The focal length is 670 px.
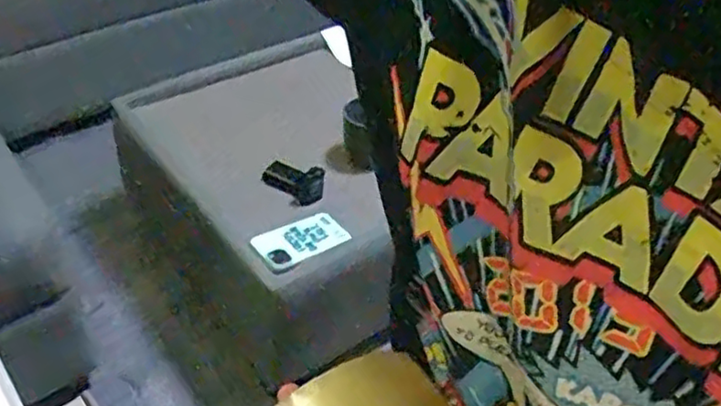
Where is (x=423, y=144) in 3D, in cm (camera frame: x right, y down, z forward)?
(2.9, -2.7, 30.6)

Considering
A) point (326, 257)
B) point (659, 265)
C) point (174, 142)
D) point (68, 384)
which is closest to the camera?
point (659, 265)

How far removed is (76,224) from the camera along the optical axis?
1.224m

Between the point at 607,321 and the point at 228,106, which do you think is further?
the point at 228,106

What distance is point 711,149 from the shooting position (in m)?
0.228

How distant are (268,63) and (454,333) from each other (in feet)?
3.908

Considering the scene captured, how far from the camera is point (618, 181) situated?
0.257 metres

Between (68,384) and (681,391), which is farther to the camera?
(68,384)

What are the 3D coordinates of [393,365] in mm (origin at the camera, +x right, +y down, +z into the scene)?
(17, 85, 351)

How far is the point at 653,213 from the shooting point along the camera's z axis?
0.835ft

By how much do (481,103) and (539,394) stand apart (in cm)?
13.0

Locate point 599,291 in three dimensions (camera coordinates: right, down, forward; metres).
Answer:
(0.098, 0.036, 0.276)

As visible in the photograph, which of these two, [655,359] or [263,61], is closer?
[655,359]

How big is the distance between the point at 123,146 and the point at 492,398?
108.8 centimetres

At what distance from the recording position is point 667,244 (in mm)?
256

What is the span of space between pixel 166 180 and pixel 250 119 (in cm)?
22.2

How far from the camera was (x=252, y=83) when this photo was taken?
141.0 centimetres

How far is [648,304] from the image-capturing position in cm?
26.6

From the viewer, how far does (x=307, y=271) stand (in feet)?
3.222

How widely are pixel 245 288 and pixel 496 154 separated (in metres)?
1.127

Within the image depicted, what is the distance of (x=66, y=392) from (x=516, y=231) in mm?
1072

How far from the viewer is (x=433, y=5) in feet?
0.964

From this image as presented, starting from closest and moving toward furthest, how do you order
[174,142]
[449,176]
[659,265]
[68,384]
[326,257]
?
[659,265], [449,176], [326,257], [68,384], [174,142]
